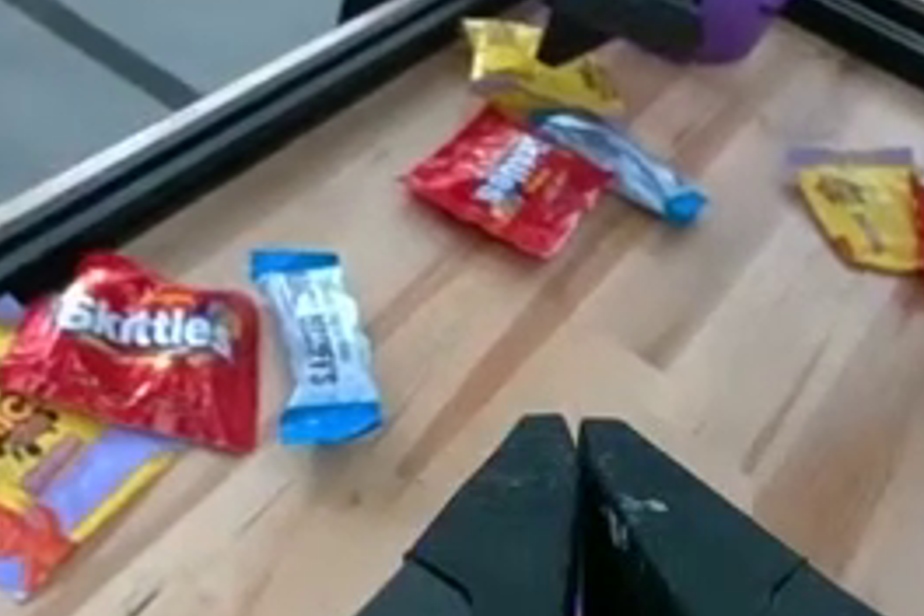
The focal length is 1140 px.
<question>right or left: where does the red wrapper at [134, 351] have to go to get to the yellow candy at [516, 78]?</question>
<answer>Right.</answer>
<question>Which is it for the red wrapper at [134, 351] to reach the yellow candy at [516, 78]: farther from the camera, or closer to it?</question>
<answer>Farther.</answer>
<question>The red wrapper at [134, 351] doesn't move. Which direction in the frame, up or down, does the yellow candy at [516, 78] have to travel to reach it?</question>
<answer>Down.</answer>
